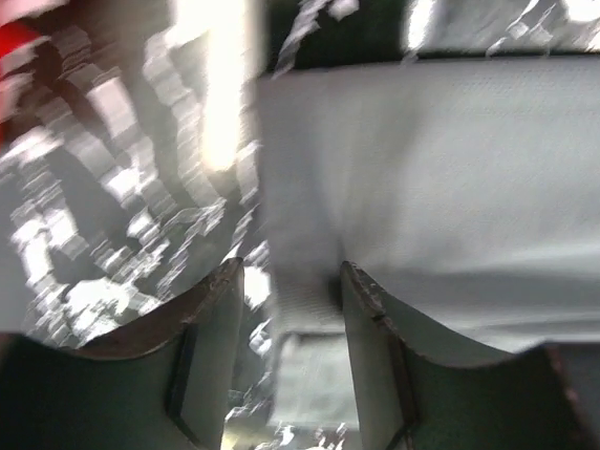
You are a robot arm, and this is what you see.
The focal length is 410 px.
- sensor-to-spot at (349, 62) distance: 125 millimetres
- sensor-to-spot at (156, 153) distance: 149 millimetres
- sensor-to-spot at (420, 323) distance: 90 millimetres
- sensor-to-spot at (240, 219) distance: 164 millimetres
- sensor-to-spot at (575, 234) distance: 153 millimetres
